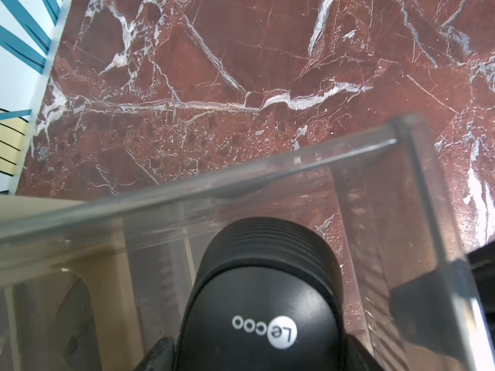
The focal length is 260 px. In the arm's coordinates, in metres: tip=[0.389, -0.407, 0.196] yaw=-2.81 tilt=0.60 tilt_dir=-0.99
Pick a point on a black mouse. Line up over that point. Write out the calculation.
Black mouse: at (258, 290)
Where the gripper would land: (255, 345)
Offset right in the picture ≈ 0.003 m
Offset up in the picture ≈ 0.022 m
Picture right, in the arm's axes = (cos(yaw), sin(yaw)) = (cos(-2.81), sin(-2.81)) = (-0.946, -0.326)
Picture up, in the arm's axes = (-sin(yaw), cos(yaw)) = (0.326, -0.946)
Move = offset right × picture right + offset up × picture up = 0.003 × (-0.946, -0.326) + 0.022 × (0.326, -0.946) = (0.004, -0.022) m
Target = tip + move = (0.389, -0.407) + (0.004, -0.022) = (0.393, -0.429) m
Distance to move = √(0.004² + (-0.022)²) = 0.022 m
Lined up already (within 0.02 m)? 0.022 ≥ 0.02, so no
